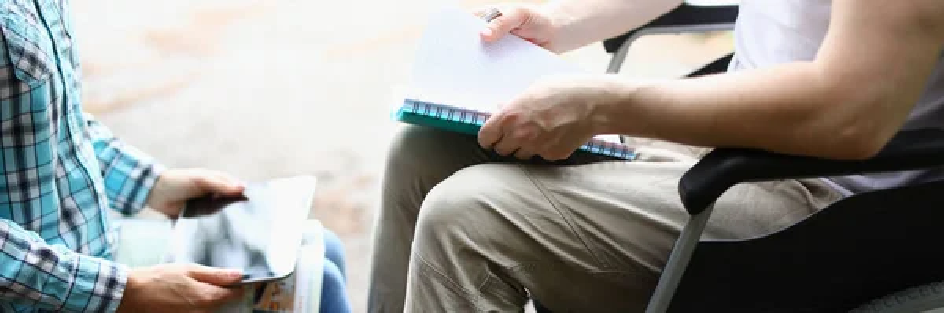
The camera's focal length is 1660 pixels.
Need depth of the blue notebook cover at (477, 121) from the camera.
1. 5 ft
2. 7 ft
1
